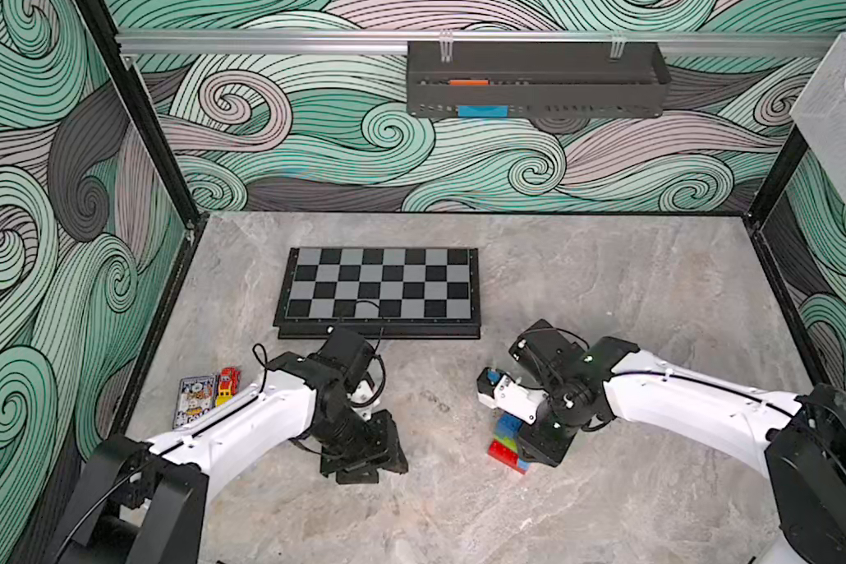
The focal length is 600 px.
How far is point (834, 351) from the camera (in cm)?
104.2
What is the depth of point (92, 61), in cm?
95.1
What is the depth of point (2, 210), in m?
0.755
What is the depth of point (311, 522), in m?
0.846
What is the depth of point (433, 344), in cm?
103.1
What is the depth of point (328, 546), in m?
0.824
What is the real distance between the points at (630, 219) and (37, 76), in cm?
103.9
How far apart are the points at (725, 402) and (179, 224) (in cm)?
110.2
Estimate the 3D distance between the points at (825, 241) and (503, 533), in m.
0.764
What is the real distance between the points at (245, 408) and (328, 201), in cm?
74.1
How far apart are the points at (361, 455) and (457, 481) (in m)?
0.193
